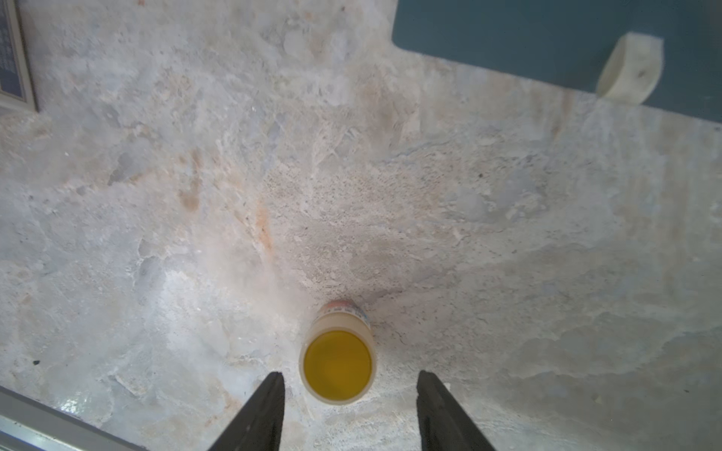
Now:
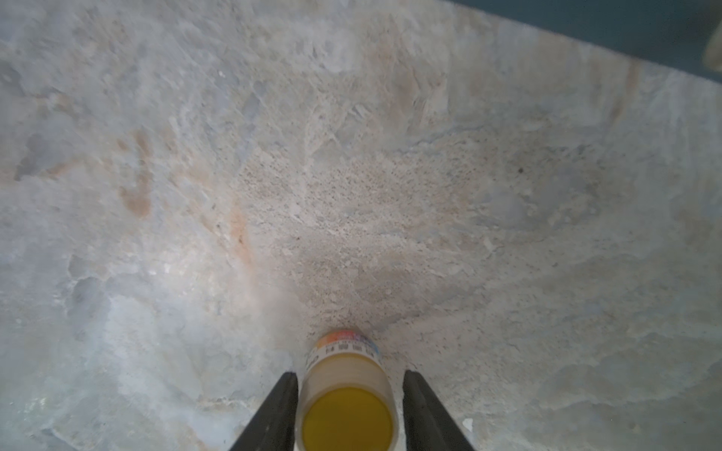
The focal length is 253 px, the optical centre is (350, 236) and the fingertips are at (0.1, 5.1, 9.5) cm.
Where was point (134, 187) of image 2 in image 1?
[189, 190]
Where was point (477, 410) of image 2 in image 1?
[453, 375]
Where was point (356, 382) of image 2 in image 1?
[345, 327]
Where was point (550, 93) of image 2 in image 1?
[500, 116]
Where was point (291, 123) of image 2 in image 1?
[302, 142]
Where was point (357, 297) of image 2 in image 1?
[352, 275]
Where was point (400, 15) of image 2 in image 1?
[382, 64]
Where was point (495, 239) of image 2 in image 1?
[462, 230]
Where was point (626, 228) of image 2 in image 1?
[573, 222]
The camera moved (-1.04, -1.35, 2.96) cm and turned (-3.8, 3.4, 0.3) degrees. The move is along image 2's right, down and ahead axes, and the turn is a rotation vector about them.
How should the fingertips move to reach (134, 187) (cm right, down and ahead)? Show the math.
Same point in image 1: (189, 190)
Lens distortion: small
With the camera's turn undone = (189, 190) rotated by (3.8, -3.4, -0.3) degrees = (164, 171)
Disparity in x = 164 − 134 = 30 px
Pixels from centre = 164 − 350 = -186 px
Depth = (focal length × move right − pixels from centre × move ahead) ÷ disparity = (253 × (-1.04) − (-186) × 2.96) ÷ 30 = (-263.12 − (-550.56)) ÷ 30 = 287.44 ÷ 30 = 9.6 cm
Right of the camera = (x − centre x) × depth ÷ focal length = (134 − 350) × 9.6 ÷ 253 = -8.2 cm
Down from the camera = (y − centre y) × depth ÷ focal length = (187 − 236) × 9.6 ÷ 253 = -1.9 cm
Offset = (right, down, depth) − fingertips = (-8.2, -1.9, 9.6) − (0.1, 5.1, 9.5) = (-8.3, -7.0, 0.1) cm
Between the fingers? no
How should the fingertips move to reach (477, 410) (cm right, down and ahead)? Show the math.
Same point in image 1: (453, 375)
Lens distortion: small
With the camera's turn undone = (453, 375) rotated by (3.8, -3.4, -0.3) degrees = (434, 351)
Disparity in y = 351 − 410 = -59 px
Pixels from centre = 351 − 236 = 115 px
Depth = (focal length × move down − pixels from centre × move ahead) ÷ disparity = (253 × (-1.35) − 115 × 2.96) ÷ (-59) = (-341.55 − 340.4) ÷ (-59) = -681.95 ÷ (-59) = 11.6 cm
Right of the camera ≈ 5.8 cm
Down from the camera ≈ 7.4 cm
Offset = (right, down, depth) − fingertips = (5.8, 7.4, 11.6) − (0.1, 5.1, 9.5) = (5.7, 2.3, 2.1) cm
Between the fingers? no
